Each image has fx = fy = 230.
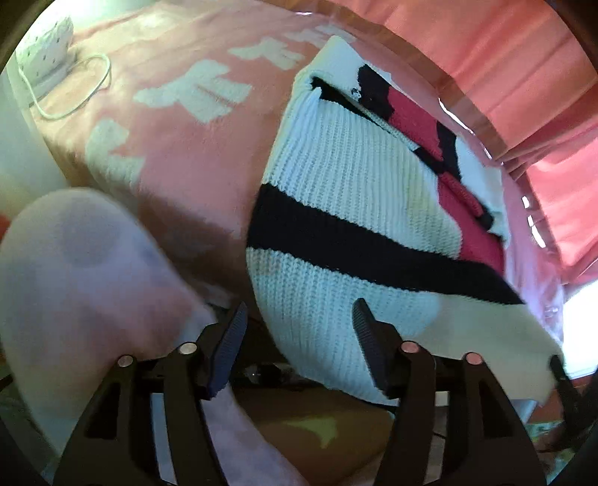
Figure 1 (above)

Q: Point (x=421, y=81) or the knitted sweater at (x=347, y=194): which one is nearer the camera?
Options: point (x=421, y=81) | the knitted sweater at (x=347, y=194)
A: the knitted sweater at (x=347, y=194)
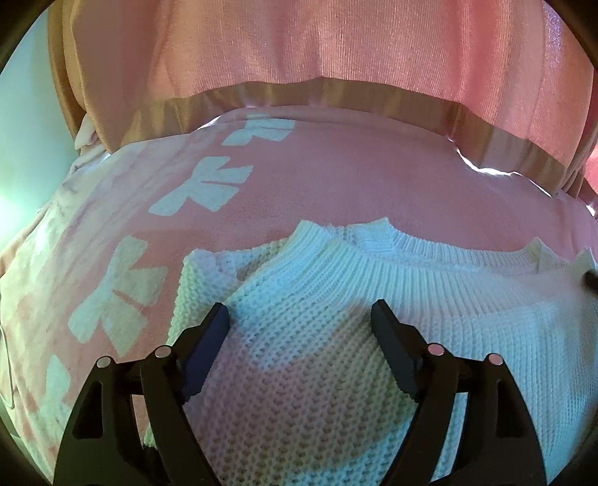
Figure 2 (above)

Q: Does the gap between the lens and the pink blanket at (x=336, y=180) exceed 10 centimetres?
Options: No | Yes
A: Yes
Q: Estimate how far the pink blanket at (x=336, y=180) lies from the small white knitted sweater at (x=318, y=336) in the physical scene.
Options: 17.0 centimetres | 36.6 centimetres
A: 17.0 centimetres
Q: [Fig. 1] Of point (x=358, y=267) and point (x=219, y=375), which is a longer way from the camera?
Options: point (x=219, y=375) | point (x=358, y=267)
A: point (x=358, y=267)
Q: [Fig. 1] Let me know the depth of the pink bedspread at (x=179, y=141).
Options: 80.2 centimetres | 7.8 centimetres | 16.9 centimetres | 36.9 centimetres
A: 16.9 centimetres
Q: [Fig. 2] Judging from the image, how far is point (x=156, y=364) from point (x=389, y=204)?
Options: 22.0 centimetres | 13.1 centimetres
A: 22.0 centimetres
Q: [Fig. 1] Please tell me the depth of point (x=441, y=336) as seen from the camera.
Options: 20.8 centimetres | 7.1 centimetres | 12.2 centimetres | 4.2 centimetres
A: 20.8 centimetres
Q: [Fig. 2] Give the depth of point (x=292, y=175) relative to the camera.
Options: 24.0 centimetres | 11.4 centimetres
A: 24.0 centimetres
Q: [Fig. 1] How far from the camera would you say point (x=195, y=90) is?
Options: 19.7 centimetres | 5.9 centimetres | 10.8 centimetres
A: 19.7 centimetres
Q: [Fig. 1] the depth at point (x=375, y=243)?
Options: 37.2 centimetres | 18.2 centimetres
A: 18.2 centimetres
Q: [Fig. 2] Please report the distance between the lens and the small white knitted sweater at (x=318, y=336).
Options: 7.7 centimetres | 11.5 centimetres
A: 11.5 centimetres
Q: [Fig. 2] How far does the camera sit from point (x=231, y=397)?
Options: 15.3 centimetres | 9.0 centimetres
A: 9.0 centimetres
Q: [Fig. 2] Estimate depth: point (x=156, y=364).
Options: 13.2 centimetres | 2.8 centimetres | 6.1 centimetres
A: 6.1 centimetres
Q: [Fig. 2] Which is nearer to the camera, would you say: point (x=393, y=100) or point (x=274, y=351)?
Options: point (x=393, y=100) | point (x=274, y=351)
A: point (x=274, y=351)
